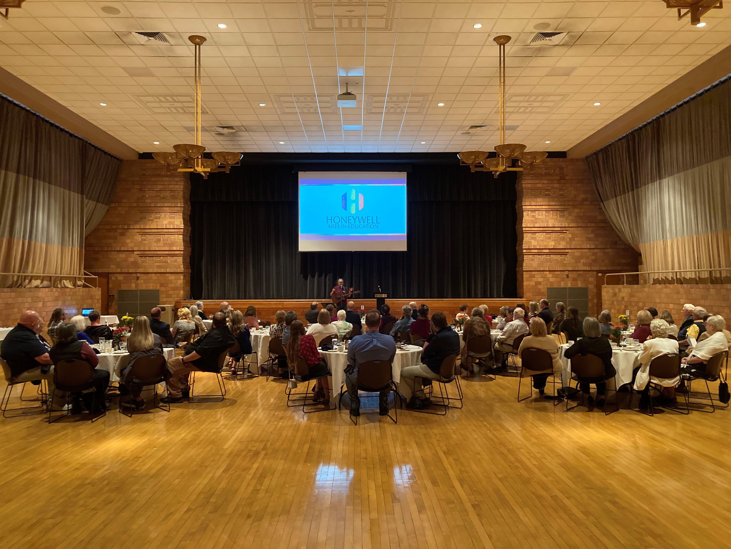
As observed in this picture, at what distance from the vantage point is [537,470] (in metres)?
4.43

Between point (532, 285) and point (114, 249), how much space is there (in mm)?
12797

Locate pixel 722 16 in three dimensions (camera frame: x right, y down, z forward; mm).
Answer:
(5232, -3767, 7535)

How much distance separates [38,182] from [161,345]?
26.0ft

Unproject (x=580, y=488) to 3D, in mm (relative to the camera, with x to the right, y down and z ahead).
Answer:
(1677, 1674, 4023)

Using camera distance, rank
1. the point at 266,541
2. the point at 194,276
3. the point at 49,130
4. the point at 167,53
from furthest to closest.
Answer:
the point at 194,276
the point at 49,130
the point at 167,53
the point at 266,541

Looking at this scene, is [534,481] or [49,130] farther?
[49,130]

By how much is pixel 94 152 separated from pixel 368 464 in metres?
13.3

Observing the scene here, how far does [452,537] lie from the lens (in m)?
3.28

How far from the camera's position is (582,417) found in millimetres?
6137

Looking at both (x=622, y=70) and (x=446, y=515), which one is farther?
(x=622, y=70)

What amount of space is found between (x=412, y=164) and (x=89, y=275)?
1002 cm

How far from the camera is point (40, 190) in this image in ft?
39.9

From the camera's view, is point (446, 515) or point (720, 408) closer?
point (446, 515)

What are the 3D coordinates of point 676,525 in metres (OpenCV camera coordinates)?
(2.05, 1.65, 3.39)

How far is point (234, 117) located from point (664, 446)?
1085 centimetres

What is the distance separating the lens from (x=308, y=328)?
813 centimetres

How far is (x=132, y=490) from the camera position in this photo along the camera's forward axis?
4.04 meters

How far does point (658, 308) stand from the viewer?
12133 millimetres

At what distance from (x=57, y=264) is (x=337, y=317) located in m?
7.72

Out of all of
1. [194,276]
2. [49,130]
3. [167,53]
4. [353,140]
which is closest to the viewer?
[167,53]

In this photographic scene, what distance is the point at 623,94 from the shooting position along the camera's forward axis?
35.6ft

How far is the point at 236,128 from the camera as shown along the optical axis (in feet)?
43.1
